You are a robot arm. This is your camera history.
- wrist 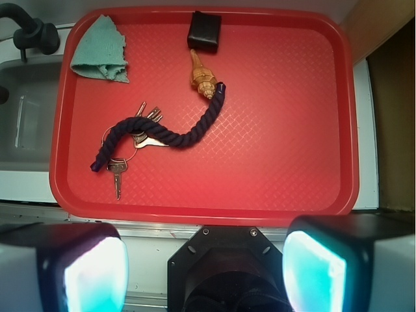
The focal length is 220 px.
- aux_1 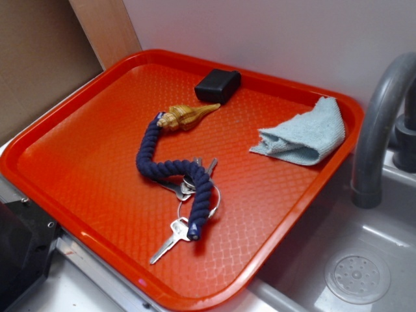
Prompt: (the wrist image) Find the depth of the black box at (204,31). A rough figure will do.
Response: The picture puts the black box at (204,31) at a depth of 291 mm.

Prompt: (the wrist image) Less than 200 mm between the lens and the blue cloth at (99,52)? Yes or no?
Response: No.

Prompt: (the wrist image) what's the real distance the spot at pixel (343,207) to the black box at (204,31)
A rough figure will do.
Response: From the spot at pixel (343,207) to the black box at (204,31) it is 305 mm.

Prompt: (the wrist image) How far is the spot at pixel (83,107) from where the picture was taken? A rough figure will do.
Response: Along the camera's viewing axis, the spot at pixel (83,107) is 304 mm out.

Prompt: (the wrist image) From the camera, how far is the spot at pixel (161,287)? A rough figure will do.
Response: The picture puts the spot at pixel (161,287) at a depth of 287 mm.

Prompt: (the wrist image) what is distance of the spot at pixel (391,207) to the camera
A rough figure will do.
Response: The distance from the camera to the spot at pixel (391,207) is 276 mm.

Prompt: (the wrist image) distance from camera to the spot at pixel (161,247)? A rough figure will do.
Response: The camera is separated from the spot at pixel (161,247) by 291 mm.

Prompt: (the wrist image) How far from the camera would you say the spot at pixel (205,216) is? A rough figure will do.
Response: The camera sees the spot at pixel (205,216) at a depth of 278 mm.

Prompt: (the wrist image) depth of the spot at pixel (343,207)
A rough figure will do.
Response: The distance from the camera to the spot at pixel (343,207) is 275 mm.

